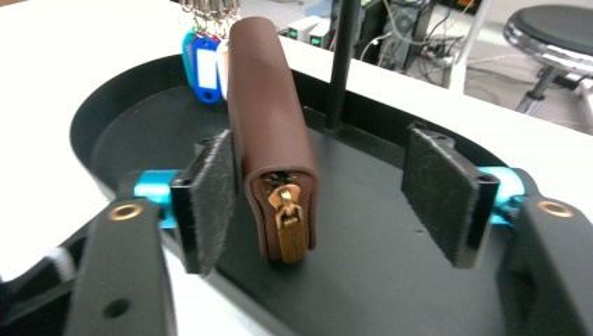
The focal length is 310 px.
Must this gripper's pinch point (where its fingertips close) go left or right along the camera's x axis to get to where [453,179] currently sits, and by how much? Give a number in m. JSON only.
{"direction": "right", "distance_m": 0.033}

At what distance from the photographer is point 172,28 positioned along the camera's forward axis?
36.7 centimetres

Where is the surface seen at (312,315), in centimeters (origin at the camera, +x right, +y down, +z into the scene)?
(0.8, 6.9, 14.1)

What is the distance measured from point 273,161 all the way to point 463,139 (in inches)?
5.32

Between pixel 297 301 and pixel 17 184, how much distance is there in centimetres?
19.2

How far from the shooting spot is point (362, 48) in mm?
1389

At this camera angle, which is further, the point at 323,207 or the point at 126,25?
the point at 126,25

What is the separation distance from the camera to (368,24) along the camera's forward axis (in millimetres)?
1342

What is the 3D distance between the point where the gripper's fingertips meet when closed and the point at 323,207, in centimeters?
7.5

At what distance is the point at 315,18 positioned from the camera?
68.34 inches

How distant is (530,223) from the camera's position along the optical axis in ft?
0.210

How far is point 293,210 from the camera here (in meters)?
0.122

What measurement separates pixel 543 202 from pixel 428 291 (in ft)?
0.318

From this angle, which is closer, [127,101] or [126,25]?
[127,101]

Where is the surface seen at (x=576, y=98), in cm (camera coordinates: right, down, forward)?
(131.7, -32.3, 141.8)

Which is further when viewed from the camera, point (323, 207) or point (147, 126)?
point (147, 126)

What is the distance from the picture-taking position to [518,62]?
1661 mm

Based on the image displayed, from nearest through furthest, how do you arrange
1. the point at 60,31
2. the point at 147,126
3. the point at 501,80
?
the point at 147,126 < the point at 60,31 < the point at 501,80

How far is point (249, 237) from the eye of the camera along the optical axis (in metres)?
0.169

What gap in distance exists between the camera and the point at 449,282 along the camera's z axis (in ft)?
0.503

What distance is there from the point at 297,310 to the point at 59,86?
288 mm

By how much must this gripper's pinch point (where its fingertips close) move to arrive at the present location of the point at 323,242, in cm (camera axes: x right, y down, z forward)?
(0.6, 3.5, 5.6)

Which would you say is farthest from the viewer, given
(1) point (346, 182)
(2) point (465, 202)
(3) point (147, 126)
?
(3) point (147, 126)

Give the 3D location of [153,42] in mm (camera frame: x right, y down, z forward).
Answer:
(-160, -139, 338)

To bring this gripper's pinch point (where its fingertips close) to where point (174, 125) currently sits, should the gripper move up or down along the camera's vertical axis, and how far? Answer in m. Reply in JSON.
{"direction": "up", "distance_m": 0.039}

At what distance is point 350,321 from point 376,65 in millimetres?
1547

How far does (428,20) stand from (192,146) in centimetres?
162.2
